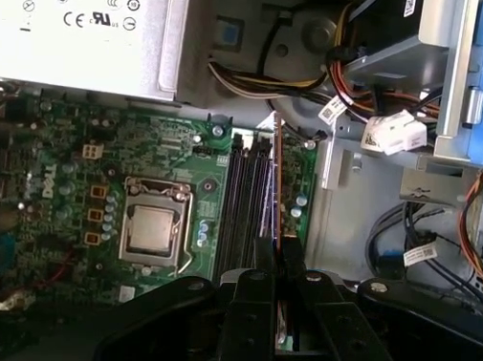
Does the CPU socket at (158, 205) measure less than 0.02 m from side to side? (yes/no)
no
